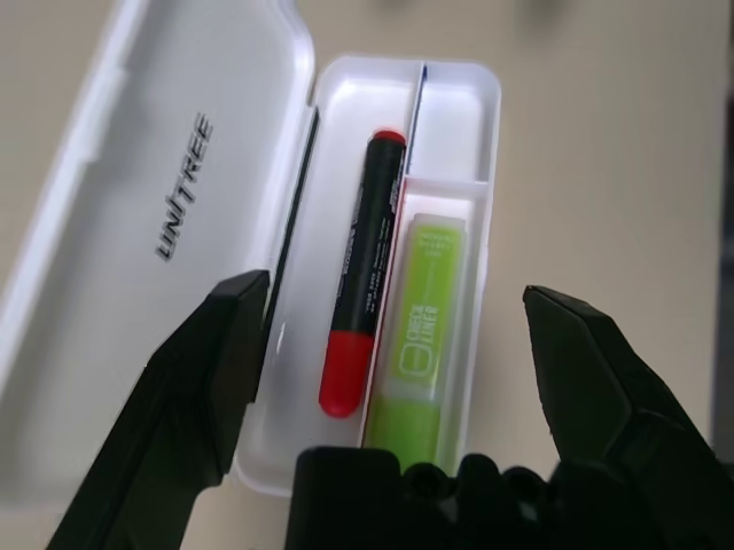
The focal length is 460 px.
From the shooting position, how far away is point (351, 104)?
0.736 feet

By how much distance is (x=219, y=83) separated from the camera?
6.73 inches

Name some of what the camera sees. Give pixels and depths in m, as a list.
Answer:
- lime-green highlighter (424, 332): 0.179 m
- red cap (346, 374): 0.178 m

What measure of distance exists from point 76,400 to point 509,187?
0.184 metres

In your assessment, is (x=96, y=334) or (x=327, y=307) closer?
(x=96, y=334)

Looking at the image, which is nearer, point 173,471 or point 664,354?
point 173,471

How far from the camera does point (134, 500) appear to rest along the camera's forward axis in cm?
6.4

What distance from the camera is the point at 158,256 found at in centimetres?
15.0

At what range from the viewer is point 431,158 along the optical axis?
21.2 cm

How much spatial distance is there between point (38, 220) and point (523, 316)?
17.0cm

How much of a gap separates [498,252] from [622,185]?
2.50 inches

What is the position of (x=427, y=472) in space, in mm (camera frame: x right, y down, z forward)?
(8, 27, 63)

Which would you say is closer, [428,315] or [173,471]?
[173,471]

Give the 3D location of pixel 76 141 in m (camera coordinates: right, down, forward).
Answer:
(-0.077, -0.036, 0.118)

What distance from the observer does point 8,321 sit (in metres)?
0.109

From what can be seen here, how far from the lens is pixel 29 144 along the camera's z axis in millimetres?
245

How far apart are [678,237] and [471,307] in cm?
9.3

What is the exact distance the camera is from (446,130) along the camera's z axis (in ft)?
0.709
